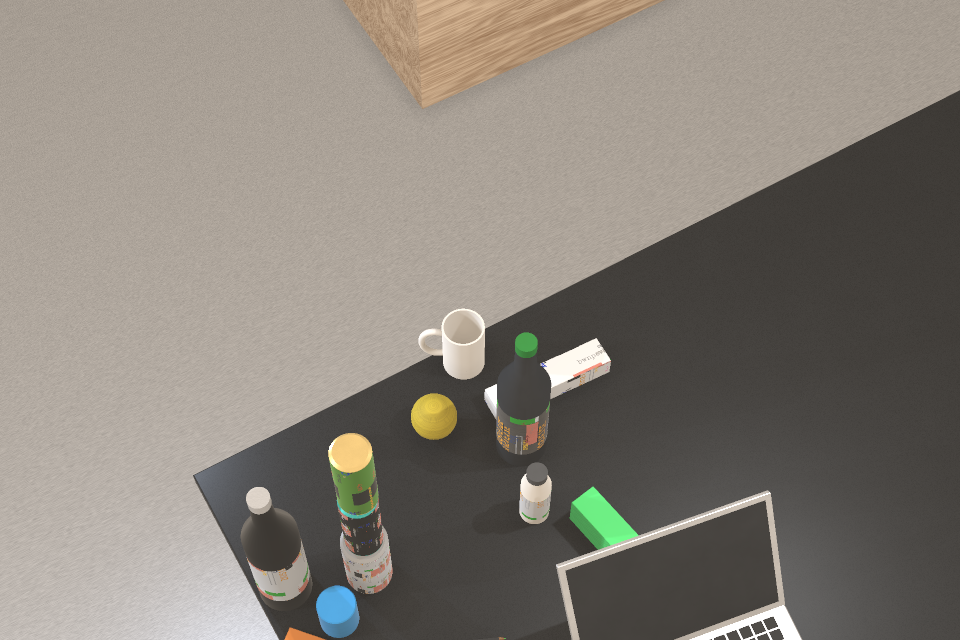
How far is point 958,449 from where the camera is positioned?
7.127ft

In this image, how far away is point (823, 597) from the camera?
80.72 inches

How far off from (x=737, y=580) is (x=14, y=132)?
227.0cm

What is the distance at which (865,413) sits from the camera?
7.233ft

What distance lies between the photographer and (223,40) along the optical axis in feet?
11.99

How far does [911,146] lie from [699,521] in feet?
2.96

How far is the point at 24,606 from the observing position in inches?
113.04

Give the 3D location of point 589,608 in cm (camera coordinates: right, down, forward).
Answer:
(14.7, 38.7, 193.4)

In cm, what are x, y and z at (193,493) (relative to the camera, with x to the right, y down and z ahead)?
(-59.6, 36.1, 300.0)

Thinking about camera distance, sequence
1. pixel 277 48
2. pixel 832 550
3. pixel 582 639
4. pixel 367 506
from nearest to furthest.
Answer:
pixel 367 506 < pixel 582 639 < pixel 832 550 < pixel 277 48

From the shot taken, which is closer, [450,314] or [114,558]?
[450,314]

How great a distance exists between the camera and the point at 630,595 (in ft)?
6.38

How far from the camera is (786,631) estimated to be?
79.20 inches

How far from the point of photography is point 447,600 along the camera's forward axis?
2.05 metres

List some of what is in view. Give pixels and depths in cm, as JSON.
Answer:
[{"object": "mug", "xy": [457, 354], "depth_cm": 217.3}, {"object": "cylinder", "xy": [337, 611], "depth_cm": 197.7}]

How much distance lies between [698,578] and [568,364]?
40.5cm

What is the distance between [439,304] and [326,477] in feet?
3.72

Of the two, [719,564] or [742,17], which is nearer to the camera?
[719,564]
